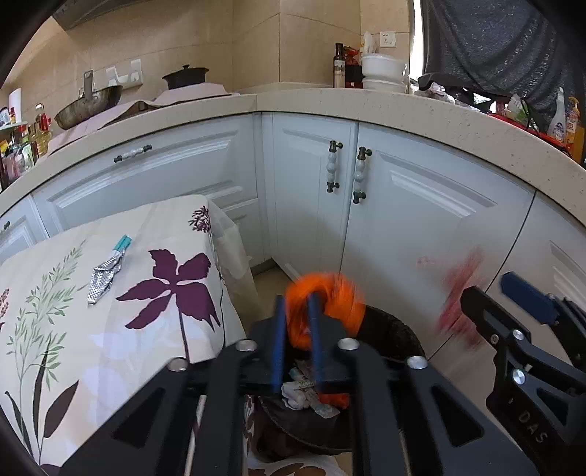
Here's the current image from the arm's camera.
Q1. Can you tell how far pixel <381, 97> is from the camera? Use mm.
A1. 284

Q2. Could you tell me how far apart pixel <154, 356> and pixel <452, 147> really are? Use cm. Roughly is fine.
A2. 42

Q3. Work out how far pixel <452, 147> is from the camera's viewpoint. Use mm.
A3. 245

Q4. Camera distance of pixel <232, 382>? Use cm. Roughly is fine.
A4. 6

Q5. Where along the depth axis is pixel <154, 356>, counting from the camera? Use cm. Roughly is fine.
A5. 13

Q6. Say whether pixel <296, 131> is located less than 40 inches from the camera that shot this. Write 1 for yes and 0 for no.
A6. 1

